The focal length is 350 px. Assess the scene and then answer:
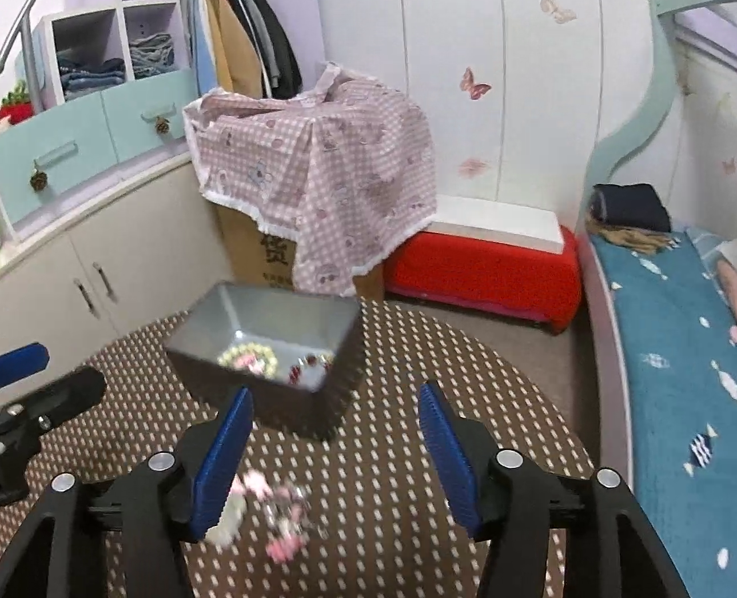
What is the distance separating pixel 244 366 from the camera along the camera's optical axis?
0.310 meters

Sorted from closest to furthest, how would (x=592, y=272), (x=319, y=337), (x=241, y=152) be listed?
1. (x=319, y=337)
2. (x=241, y=152)
3. (x=592, y=272)

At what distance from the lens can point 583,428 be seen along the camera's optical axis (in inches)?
37.55

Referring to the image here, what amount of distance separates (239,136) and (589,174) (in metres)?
1.301

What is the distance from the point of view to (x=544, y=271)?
1172mm

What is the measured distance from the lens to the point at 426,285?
4.613ft

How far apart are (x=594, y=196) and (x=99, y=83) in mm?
1674

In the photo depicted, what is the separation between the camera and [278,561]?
174mm

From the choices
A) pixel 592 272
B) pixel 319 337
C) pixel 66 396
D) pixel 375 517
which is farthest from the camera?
pixel 592 272

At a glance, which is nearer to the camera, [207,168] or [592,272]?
[207,168]

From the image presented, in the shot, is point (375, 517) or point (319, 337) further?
point (319, 337)

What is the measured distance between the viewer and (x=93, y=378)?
0.114 m

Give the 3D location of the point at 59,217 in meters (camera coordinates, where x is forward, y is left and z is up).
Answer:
(0.647, 0.803, 0.225)

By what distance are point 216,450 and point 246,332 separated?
0.284 metres

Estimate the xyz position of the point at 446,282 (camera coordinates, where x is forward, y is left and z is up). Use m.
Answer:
(1.358, -0.304, 0.065)

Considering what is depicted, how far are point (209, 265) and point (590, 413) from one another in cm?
141.2

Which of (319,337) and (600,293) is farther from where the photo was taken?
(600,293)

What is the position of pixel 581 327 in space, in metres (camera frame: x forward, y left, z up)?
(1.332, -0.931, -0.116)

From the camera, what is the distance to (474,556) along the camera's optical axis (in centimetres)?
17.3

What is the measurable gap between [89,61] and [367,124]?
3.275 ft

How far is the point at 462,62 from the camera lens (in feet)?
3.749

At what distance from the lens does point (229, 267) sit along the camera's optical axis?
1216 millimetres

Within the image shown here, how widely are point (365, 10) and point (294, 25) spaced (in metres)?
0.313
